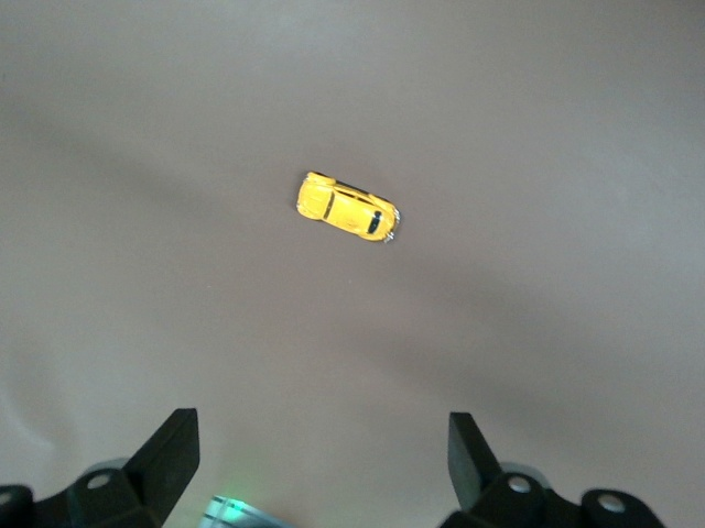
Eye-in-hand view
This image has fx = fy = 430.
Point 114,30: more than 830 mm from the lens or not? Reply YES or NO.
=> NO.
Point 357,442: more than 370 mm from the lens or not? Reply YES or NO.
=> YES.
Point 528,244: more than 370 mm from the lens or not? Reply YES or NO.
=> YES.
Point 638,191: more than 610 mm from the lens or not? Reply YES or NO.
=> NO.
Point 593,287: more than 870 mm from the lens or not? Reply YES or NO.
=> NO.
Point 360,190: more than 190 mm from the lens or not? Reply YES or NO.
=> YES.
